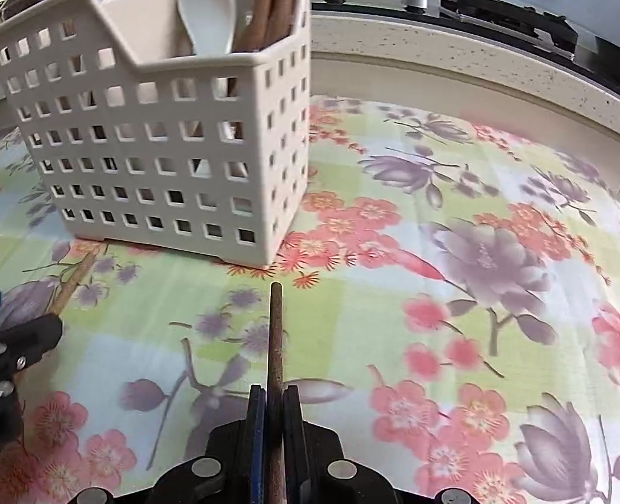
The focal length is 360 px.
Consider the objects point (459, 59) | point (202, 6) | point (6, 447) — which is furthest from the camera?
point (459, 59)

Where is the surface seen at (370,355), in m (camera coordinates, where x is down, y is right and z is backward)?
(0.044, 0.027, -0.152)

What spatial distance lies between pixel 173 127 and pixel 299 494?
134 mm

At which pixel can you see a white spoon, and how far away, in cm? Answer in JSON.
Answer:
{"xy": [206, 6], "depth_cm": 15.1}

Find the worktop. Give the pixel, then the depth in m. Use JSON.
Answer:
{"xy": [476, 286], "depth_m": 0.185}

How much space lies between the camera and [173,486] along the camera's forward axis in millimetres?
63

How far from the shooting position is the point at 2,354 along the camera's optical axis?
9.9 centimetres

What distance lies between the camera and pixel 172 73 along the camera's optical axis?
11.6cm

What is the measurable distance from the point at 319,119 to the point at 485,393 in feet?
0.913

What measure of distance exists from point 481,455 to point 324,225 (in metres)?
0.149

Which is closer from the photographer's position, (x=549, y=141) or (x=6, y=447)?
(x=6, y=447)

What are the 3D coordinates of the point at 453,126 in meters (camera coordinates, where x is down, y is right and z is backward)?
(-0.136, 0.152, -0.348)

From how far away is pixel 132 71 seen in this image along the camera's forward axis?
11.6 cm

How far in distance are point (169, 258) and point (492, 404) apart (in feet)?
0.591

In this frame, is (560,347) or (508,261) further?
(508,261)

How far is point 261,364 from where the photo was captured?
0.483 feet

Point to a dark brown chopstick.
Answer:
(276, 332)

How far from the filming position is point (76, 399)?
0.128 metres

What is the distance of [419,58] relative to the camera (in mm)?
317

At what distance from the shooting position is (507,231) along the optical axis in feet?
0.731
